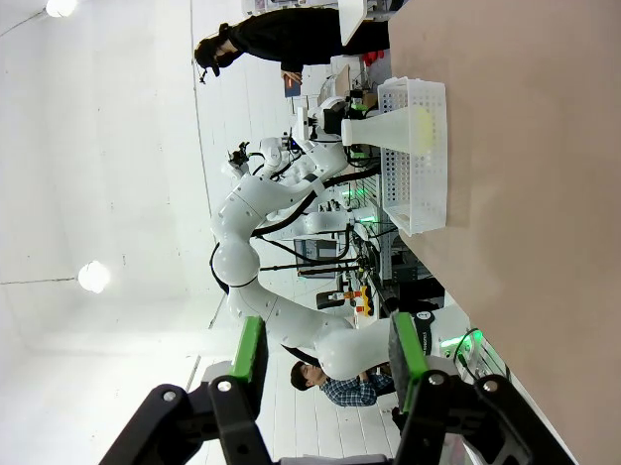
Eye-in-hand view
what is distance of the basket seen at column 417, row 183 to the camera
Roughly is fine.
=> 0.6 meters
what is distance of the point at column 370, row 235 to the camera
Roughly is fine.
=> 1.9 meters
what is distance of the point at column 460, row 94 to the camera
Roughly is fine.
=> 0.5 meters
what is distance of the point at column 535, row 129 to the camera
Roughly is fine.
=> 0.3 meters
